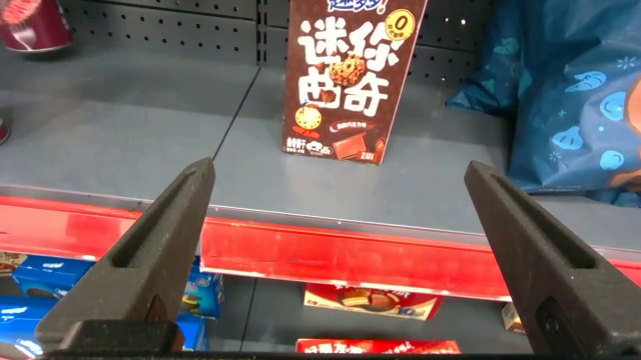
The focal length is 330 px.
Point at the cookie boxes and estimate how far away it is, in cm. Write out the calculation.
Position in the image: (345, 81)
Edges: (287, 76), (404, 82)
Apparent size = √((404 - 287)² + (82 - 76)²) = 117 px
True size ≈ 8.7 cm
Distance from the camera = focal length · true size / apparent size = 330 · 8.7 / 117 = 24.5 cm
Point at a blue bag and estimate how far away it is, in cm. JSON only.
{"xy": [580, 100], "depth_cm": 24.5}
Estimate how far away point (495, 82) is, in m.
0.352
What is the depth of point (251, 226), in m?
0.226
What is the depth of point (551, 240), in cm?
8.5
